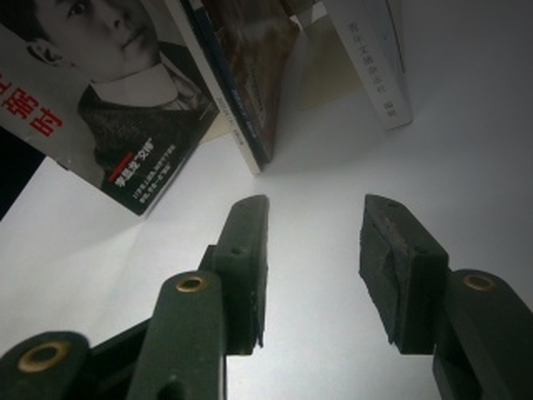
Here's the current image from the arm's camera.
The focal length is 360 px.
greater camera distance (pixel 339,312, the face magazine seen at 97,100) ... the face magazine seen at 97,100
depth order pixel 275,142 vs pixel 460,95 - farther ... pixel 275,142
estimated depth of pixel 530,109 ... 16.7 cm
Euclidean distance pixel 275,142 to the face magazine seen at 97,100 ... 14.0 cm
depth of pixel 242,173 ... 27.2 cm
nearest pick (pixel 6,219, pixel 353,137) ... pixel 353,137
